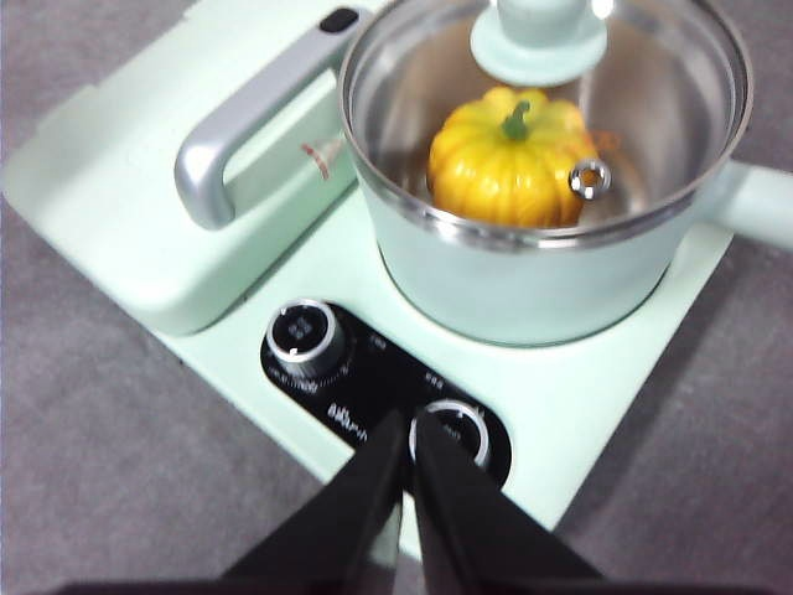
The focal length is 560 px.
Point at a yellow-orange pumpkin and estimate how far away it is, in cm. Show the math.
Location: (512, 156)
Edges: (440, 130), (568, 179)
Apparent size = √((568 - 440)² + (179 - 130)²) = 137 px
Actual size ≈ 6.6 cm
Distance from the camera = focal length · actual size / apparent size = 560 · 6.6 / 137 = 27.0 cm
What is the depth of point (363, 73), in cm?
24.9
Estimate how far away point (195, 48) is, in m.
0.357
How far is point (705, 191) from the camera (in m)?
0.199
